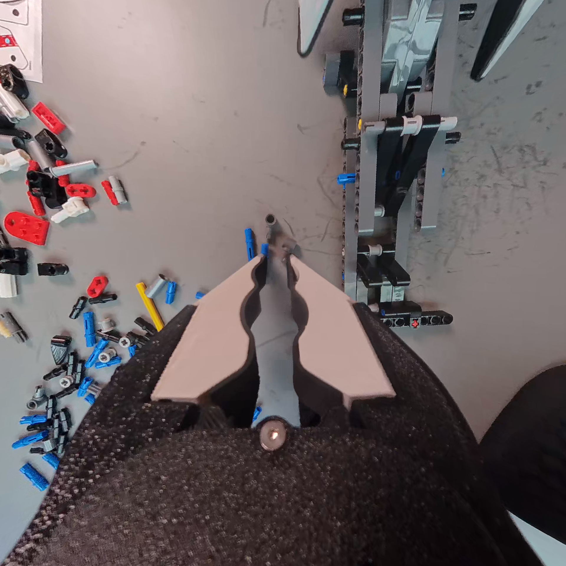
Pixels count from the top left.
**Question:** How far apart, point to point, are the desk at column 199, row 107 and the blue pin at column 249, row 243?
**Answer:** roughly 8.9 cm

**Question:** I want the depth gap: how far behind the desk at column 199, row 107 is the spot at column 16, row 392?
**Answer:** roughly 2.4 cm

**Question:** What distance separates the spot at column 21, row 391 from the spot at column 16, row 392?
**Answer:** roughly 0.4 cm

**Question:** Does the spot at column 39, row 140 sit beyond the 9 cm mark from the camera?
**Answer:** yep

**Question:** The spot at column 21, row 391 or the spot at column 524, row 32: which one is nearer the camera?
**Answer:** the spot at column 524, row 32

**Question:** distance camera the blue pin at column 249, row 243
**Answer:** roughly 15.6 cm

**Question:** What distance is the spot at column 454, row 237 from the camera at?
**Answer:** roughly 16.3 cm

